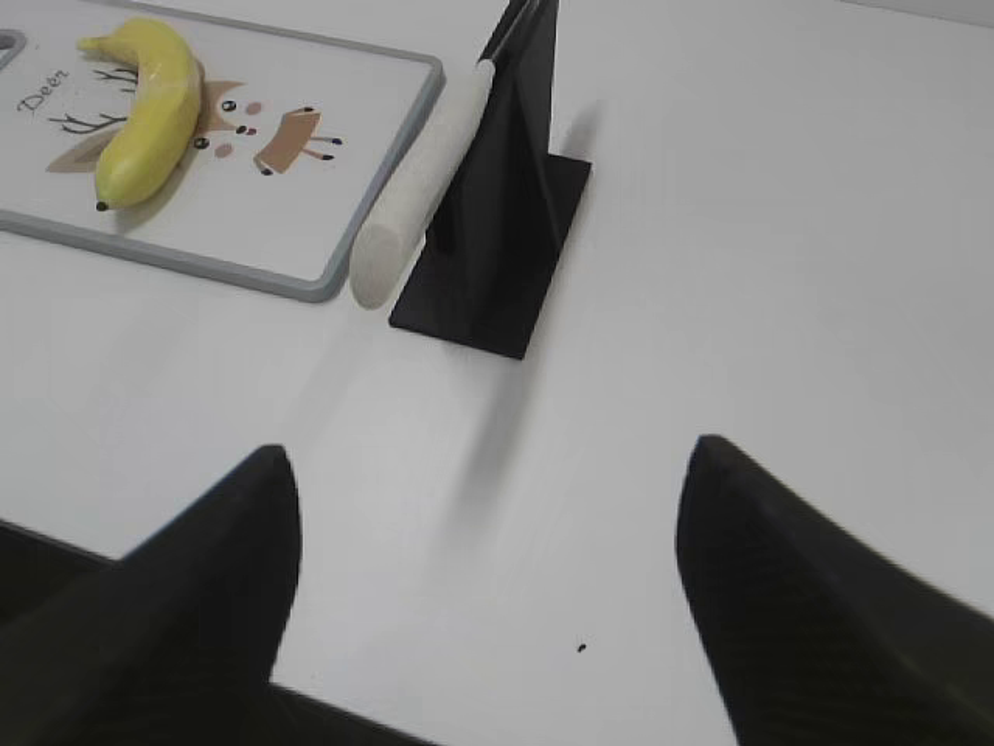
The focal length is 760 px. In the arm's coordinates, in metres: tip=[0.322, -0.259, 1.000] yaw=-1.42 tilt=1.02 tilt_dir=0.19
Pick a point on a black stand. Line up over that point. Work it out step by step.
Black stand: pixel (490, 264)
Going straight down, the gripper lands at: (525, 721)
Gap right in the image ≈ -0.010 m
Gap up in the image ≈ 0.214 m
Image right, in the arm's axes = (cos(yaw), sin(yaw)) = (cos(-1.42), sin(-1.42)) = (0.150, -0.989)
Image up, in the arm's axes = (-sin(yaw), cos(yaw)) = (0.989, 0.150)
Move = gap right · image right + gap up · image up = -0.010 · (0.150, -0.989) + 0.214 · (0.989, 0.150) = (0.210, 0.042) m
New position = tip + move = (0.322, -0.259) + (0.210, 0.042) = (0.532, -0.217) m
Length of the move = √(0.210² + 0.042²) = 0.214 m
Lined up already (within 0.02 m)? 0.214 ≥ 0.02, so no
